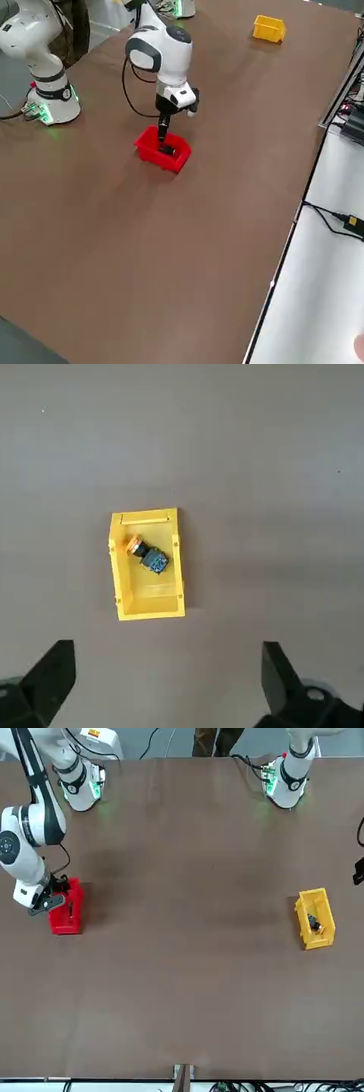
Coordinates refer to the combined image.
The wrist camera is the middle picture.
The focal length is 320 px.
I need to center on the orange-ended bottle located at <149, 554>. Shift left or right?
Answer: left
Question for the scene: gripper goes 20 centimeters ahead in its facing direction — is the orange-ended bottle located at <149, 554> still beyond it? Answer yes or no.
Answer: Yes.
